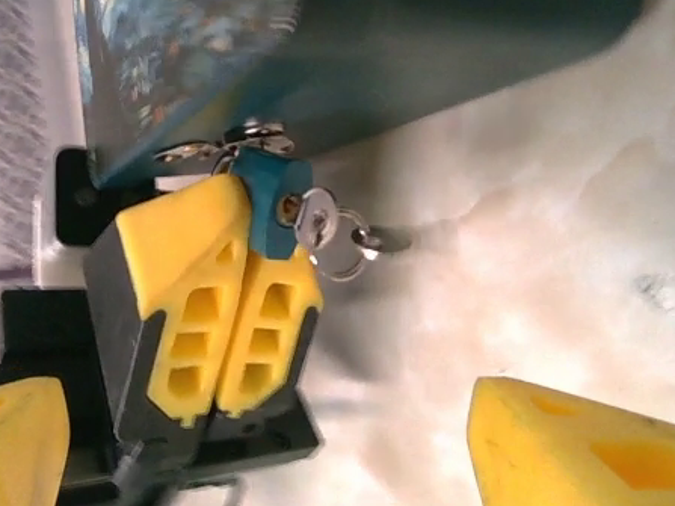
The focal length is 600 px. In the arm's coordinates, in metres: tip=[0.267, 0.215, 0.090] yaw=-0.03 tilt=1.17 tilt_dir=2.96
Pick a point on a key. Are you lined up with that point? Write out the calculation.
Key: at (328, 225)
Spot straight below the gripper: (620, 303)
Error right in the image ≈ -0.046 m
Error up in the image ≈ 0.008 m
Image right, in the arm's axes = (cos(yaw), sin(yaw)) = (cos(-0.03), sin(-0.03)) = (1.000, -0.030)
Image up, in the arm's axes = (-sin(yaw), cos(yaw)) = (0.030, 1.000)
Move = error right × image right + error up × image up = -0.046 × (1.000, -0.030) + 0.008 × (0.030, 1.000) = (-0.046, 0.009) m
New position = tip + move = (0.267, 0.215) + (-0.046, 0.009) = (0.221, 0.224) m
Length of the move = √((-0.046)² + 0.009²) = 0.047 m
Lined up (within 0.02 m)? 0.047 ≥ 0.02, so no
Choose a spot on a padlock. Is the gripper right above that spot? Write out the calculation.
Padlock: at (268, 189)
Spot straight below the gripper: (620, 303)
Error right in the image ≈ -0.053 m
Error up in the image ≈ 0.017 m
Image right, in the arm's axes = (cos(yaw), sin(yaw)) = (cos(-0.03), sin(-0.03)) = (1.000, -0.030)
Image up, in the arm's axes = (-sin(yaw), cos(yaw)) = (0.030, 1.000)
Move = error right × image right + error up × image up = -0.053 × (1.000, -0.030) + 0.017 × (0.030, 1.000) = (-0.052, 0.019) m
New position = tip + move = (0.267, 0.215) + (-0.052, 0.019) = (0.215, 0.234) m
Length of the move = √((-0.052)² + 0.019²) = 0.055 m
Lined up (within 0.02 m)? 0.055 ≥ 0.02, so no
